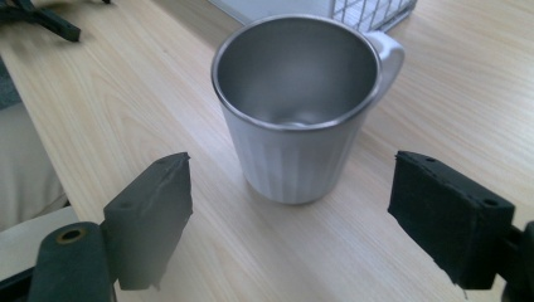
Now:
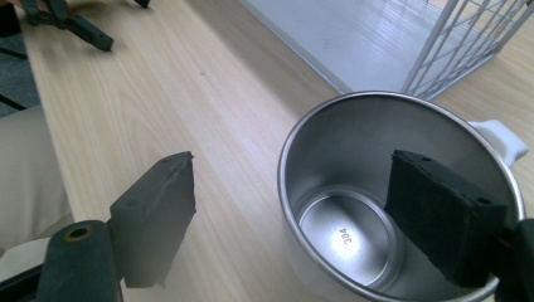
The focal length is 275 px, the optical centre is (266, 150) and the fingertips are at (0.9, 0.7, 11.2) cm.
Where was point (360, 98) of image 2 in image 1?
[276, 23]
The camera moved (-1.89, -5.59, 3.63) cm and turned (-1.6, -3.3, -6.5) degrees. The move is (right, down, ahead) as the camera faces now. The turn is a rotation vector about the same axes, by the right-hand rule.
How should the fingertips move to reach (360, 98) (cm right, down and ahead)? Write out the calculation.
Same point in image 1: (276, 23)
Lens distortion: small
Corrected for the turn = (276, 23) rotated by (1.6, 3.3, 6.5) degrees = (307, 16)
Shift in y = 16 - 98 = -82 px
Pixels from centre = 16 - 150 = -134 px
Depth = (focal length * move down - pixels from centre * move ahead) / shift = (275 * (-5.59) - (-134) * 3.63) / (-82) = (-1537.25 - (-486.42)) / (-82) = -1050.83 / (-82) = 12.8 cm
Right of the camera = (x - centre x) * depth / focal length = (360 - 266) * 12.8 / 275 = 4.4 cm
Down from the camera = (y - centre y) * depth / focal length = (98 - 150) * 12.8 / 275 = -2.4 cm
From the fingertips = (right, down, depth) - fingertips = (4.4, -2.4, 12.8) - (0.9, 0.7, 11.2) = (3.5, -3.1, 1.6) cm
Between the fingers? no
